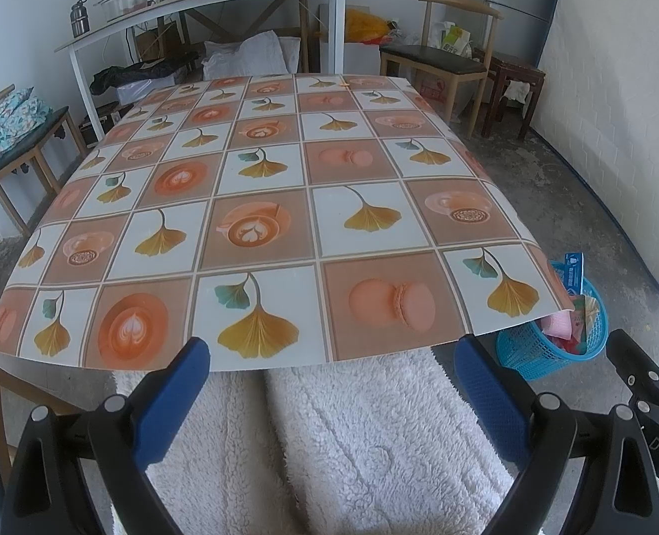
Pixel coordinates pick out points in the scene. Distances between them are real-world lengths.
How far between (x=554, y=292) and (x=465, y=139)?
4.419 feet

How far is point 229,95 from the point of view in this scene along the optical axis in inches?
19.07

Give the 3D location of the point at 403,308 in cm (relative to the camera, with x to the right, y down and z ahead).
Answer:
(5.0, 2.8, 20.1)

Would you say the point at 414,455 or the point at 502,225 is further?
the point at 502,225

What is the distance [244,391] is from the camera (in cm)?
20.6

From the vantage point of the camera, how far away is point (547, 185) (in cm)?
109.1

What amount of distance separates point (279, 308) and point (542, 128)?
1911 millimetres

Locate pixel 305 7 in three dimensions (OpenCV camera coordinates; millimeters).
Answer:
(-139, -1468, 1270)

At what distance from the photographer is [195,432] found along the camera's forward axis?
174 millimetres

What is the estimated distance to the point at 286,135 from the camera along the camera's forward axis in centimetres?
36.2

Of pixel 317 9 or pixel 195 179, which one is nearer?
pixel 195 179

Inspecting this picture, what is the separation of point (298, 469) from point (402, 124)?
0.417m

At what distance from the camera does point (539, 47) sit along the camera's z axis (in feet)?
3.925

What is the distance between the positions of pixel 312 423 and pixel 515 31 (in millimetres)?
2180

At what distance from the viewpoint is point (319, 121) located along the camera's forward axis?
0.391m

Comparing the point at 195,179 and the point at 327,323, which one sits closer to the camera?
the point at 327,323

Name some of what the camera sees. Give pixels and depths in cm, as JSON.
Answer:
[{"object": "table", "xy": [280, 216], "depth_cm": 26.1}]

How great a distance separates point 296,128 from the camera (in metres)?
0.375
